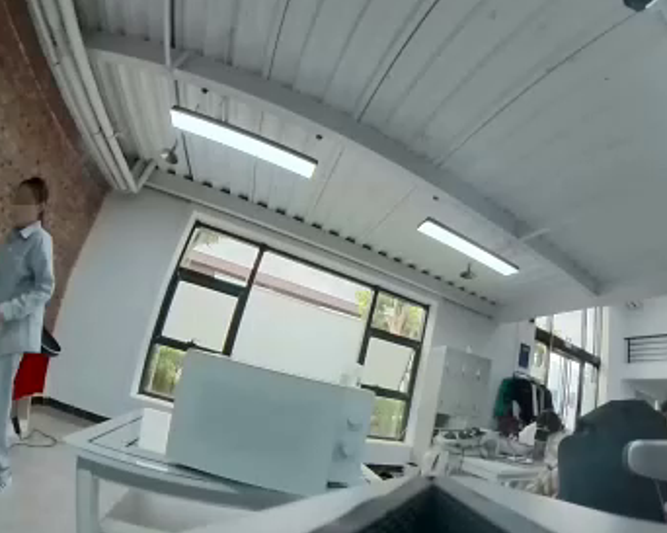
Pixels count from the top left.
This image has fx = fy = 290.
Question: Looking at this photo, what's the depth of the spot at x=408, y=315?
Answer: 435.6 cm.

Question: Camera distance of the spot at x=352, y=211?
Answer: 343.7 cm.

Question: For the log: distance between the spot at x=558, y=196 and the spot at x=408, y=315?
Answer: 280.9 cm.

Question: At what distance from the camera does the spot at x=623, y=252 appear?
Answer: 216.8 cm.

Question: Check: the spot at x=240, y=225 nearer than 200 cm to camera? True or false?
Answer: False.

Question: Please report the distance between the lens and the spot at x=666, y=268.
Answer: 197.1 cm.

